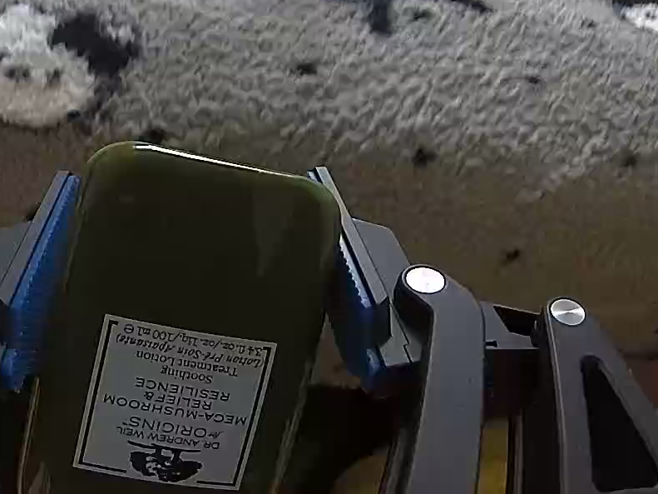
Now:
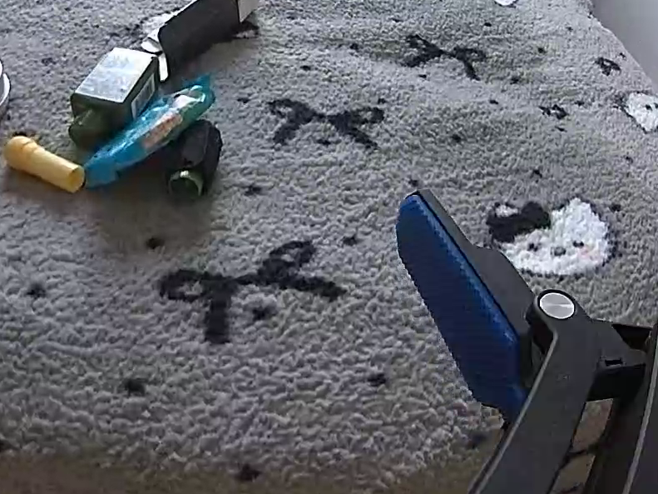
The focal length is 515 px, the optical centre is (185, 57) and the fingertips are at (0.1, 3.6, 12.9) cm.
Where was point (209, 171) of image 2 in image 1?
out of view
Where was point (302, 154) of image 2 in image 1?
out of view
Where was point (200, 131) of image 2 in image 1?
out of view
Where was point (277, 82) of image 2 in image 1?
out of view
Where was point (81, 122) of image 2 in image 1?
out of view
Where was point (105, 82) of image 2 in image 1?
out of view
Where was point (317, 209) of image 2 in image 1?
out of view
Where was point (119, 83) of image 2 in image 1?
out of view
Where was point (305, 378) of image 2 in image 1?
[468, 70]
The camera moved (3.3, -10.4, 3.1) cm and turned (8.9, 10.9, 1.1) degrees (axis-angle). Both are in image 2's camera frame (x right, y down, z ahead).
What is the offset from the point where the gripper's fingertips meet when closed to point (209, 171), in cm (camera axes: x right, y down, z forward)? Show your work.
In image 1: out of view, so can't triangulate
Depth ≈ 27.6 cm
Right of the camera = (x − centre x) × depth ÷ focal length = (209 − 185) × 27.6 ÷ 515 = 1.3 cm
Down from the camera = (y − centre y) × depth ÷ focal length = (171 − 57) × 27.6 ÷ 515 = 6.1 cm
Offset = (right, down, depth) − fingertips = (1.3, 6.1, 27.6) − (0.1, 3.6, 12.9) = (1.2, 2.5, 14.7) cm
Between the fingers? no
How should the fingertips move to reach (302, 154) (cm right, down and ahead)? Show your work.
In image 1: out of view, so can't triangulate
Depth ≈ 31.3 cm
Right of the camera ≈ 7.3 cm
Down from the camera ≈ 6.1 cm
Offset = (right, down, depth) − fingertips = (7.3, 6.1, 31.3) − (0.1, 3.6, 12.9) = (7.2, 2.5, 18.4) cm
Between the fingers? no
